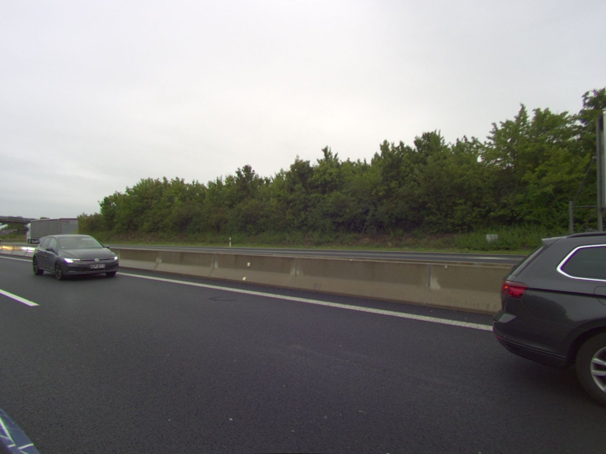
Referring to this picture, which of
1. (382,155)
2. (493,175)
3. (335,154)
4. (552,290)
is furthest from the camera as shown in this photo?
(335,154)

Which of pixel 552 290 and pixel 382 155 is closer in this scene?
pixel 552 290

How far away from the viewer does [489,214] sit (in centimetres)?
3325

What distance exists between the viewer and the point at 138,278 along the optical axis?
12.6 meters

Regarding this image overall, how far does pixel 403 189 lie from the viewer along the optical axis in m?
37.7

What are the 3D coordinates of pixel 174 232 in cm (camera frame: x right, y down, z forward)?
(-1964, 83, 5727)

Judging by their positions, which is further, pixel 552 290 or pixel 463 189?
pixel 463 189

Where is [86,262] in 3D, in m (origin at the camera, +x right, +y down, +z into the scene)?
(-7.30, 1.16, 12.60)

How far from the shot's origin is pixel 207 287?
10277 mm

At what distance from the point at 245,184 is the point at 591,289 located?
5031 cm

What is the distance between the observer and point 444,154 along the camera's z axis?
36616 millimetres

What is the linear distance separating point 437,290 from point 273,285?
4256 millimetres

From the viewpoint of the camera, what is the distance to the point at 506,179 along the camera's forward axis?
1266 inches

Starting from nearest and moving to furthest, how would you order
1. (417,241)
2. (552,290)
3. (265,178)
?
(552,290), (417,241), (265,178)

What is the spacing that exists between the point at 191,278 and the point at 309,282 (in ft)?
16.3

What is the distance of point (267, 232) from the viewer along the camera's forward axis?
44.9 meters

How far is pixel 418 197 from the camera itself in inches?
1404

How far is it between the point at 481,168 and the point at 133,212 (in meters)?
55.8

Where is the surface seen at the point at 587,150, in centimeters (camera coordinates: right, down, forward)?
(2168, -571, 2927)

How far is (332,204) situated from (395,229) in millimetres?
7115

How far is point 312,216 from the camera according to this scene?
4131cm

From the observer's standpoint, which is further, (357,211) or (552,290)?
(357,211)

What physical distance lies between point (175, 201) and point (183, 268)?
51.2 m
